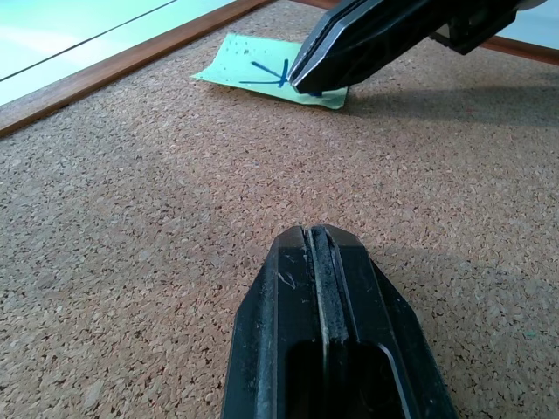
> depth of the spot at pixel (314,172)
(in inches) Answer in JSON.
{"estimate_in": 5.3}
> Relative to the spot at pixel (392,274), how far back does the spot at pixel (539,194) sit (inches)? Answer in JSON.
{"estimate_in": 1.0}
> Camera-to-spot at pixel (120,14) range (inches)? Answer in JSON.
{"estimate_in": 10.5}
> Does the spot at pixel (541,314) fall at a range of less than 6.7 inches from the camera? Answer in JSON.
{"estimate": true}
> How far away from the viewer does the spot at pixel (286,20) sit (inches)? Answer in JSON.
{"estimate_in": 9.3}
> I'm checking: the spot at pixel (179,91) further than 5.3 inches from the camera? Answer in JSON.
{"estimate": true}
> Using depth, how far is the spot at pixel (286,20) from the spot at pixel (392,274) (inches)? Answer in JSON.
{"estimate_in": 8.0}
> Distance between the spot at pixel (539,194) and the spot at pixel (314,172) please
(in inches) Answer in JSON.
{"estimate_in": 3.4}
